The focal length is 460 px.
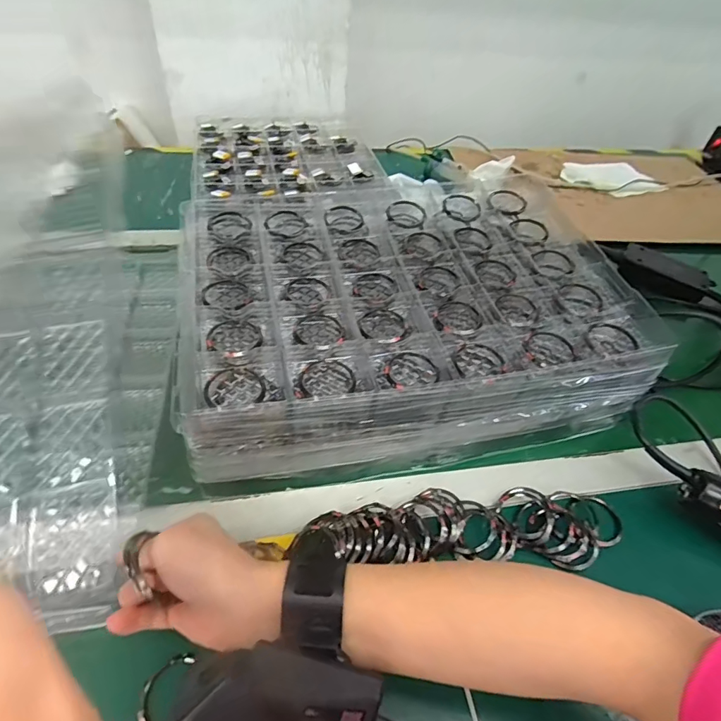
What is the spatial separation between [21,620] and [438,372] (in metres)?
0.314

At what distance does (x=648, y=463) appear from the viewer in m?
0.445

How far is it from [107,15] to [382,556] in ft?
5.773

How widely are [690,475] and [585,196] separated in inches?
24.91

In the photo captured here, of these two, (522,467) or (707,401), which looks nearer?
(522,467)

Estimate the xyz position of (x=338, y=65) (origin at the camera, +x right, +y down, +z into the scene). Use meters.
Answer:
(-0.065, -0.856, 1.342)

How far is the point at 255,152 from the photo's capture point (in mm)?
802

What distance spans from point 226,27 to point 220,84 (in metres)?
0.139

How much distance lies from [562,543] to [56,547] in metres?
0.394

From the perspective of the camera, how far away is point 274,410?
14.12 inches

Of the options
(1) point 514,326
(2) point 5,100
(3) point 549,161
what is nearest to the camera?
(1) point 514,326

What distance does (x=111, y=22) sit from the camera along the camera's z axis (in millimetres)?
1407

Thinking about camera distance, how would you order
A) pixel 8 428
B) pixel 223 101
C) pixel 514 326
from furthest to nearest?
pixel 223 101
pixel 514 326
pixel 8 428

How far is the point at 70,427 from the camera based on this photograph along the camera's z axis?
1.136 ft

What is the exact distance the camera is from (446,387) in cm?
39.7

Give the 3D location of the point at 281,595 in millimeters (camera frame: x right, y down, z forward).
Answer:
(-45, 133, 262)

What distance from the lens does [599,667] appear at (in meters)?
0.238

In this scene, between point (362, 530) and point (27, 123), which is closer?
point (362, 530)

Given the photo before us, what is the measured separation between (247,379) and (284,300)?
0.105 meters

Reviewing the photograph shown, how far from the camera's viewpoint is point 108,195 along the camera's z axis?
16.32 inches

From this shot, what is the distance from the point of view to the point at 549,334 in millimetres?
445

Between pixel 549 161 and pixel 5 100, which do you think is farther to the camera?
pixel 5 100

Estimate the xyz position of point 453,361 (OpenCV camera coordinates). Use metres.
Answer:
(0.084, 0.001, 0.417)
